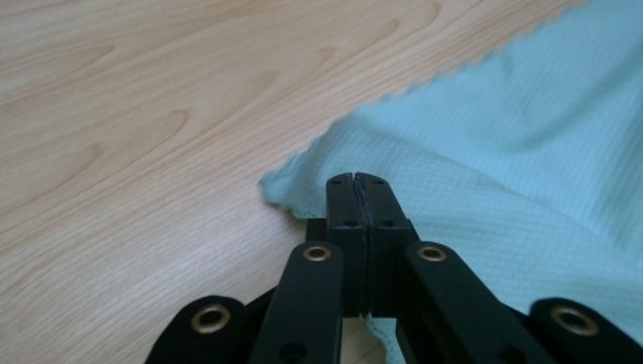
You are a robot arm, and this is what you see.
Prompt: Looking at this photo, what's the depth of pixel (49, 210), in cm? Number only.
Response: 13.7

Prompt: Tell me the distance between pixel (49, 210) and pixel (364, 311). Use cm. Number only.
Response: 13.8

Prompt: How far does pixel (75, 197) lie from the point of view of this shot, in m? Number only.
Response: 0.140

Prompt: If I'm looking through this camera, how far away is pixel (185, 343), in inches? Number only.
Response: 2.1

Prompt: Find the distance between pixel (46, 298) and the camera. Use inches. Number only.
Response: 4.8

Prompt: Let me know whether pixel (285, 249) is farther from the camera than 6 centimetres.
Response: yep

